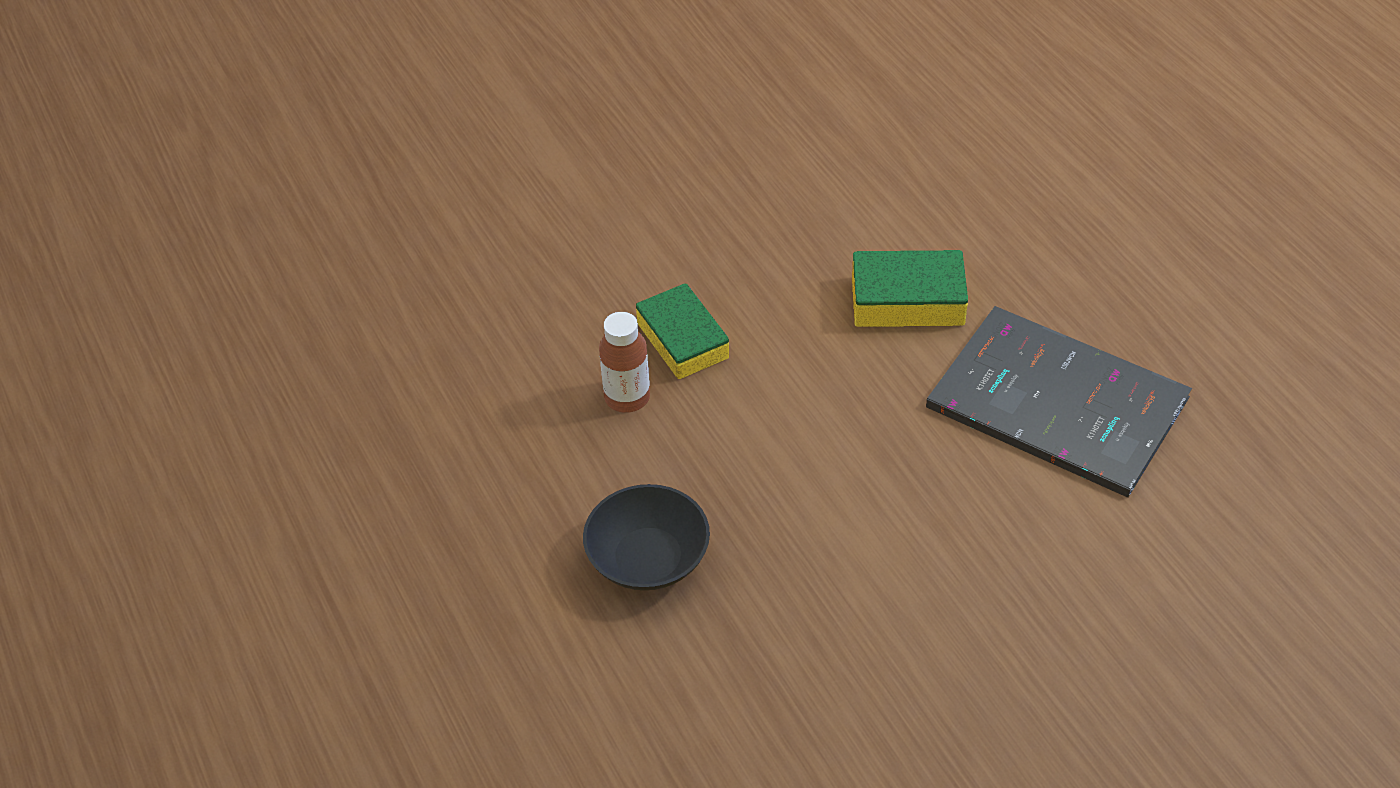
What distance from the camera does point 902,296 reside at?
168.5cm

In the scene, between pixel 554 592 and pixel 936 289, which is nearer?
pixel 554 592

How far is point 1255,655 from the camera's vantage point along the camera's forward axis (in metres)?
1.46

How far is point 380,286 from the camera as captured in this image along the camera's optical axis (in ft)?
5.79

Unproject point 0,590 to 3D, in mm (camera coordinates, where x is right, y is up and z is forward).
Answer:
(-606, -170, 1538)

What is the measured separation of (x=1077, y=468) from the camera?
5.180ft

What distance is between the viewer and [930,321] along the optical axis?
1.70 metres

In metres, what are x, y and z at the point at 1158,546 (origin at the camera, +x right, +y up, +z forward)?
(0.395, -0.132, 1.532)

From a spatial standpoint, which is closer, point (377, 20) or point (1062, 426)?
point (1062, 426)

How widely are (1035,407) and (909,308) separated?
0.16 metres

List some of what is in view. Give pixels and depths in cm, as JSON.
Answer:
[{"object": "sponge", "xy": [909, 288], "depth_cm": 169.2}, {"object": "book", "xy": [1060, 400], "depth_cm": 162.7}]

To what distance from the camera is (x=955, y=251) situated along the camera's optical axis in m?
1.72

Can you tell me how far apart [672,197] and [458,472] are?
0.41 metres

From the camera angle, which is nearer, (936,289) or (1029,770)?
(1029,770)

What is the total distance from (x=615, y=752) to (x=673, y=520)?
226 mm

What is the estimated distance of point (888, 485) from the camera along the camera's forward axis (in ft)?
5.20

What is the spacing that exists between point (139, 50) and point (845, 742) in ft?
3.87

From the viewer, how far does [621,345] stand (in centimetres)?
158.9
